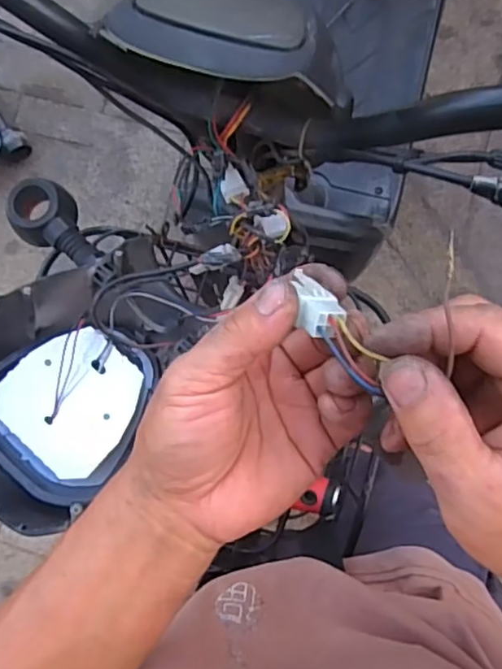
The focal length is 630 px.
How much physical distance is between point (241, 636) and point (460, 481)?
0.213m

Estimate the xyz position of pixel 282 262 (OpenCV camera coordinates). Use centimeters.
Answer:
(2.2, -5.0, 43.0)

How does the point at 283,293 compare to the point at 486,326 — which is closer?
the point at 486,326

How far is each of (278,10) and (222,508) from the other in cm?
27.5

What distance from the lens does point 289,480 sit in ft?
0.909

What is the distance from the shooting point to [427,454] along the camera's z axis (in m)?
0.217

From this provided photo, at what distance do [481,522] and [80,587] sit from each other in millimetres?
167

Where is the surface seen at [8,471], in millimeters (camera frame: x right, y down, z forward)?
(-179, 101, 470)

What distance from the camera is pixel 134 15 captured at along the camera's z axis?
36.2cm

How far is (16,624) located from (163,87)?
12.99 inches

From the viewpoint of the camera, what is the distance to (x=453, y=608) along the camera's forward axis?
15.99 inches

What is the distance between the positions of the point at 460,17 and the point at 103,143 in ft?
2.396

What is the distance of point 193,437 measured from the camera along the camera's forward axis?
0.251 meters

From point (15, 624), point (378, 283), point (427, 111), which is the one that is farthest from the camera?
point (378, 283)

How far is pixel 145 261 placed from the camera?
19.78 inches

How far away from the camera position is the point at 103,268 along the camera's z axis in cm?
47.7

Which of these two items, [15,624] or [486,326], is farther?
[15,624]

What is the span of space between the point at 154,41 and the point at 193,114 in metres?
0.081

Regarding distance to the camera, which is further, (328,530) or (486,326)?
(328,530)

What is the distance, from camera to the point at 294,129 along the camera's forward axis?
0.416m

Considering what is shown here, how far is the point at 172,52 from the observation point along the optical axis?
34.5 cm

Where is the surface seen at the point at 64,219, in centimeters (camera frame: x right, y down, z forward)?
(-14.4, -9.0, 48.8)

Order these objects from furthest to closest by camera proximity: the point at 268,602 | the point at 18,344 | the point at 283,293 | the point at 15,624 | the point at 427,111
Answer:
the point at 18,344, the point at 268,602, the point at 427,111, the point at 15,624, the point at 283,293
